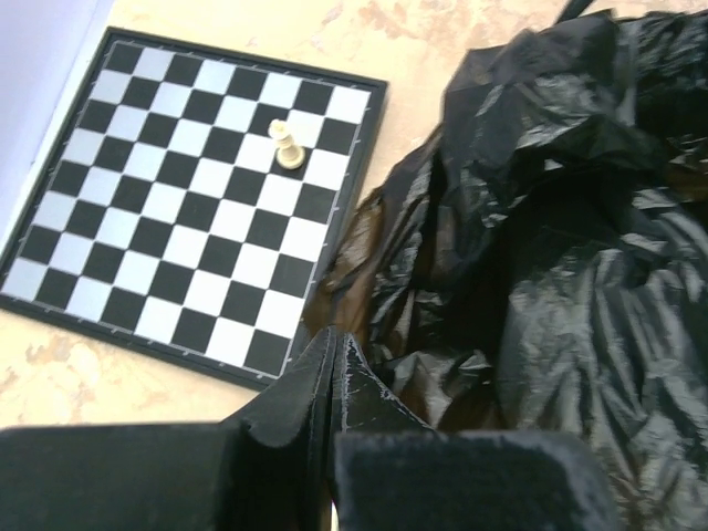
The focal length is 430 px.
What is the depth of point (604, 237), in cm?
14.2
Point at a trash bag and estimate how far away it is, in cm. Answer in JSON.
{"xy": [517, 282], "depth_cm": 14.2}
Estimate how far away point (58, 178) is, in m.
0.429
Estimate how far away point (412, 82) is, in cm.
44.7
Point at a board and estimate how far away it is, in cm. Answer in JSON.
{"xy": [166, 242], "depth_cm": 40.5}
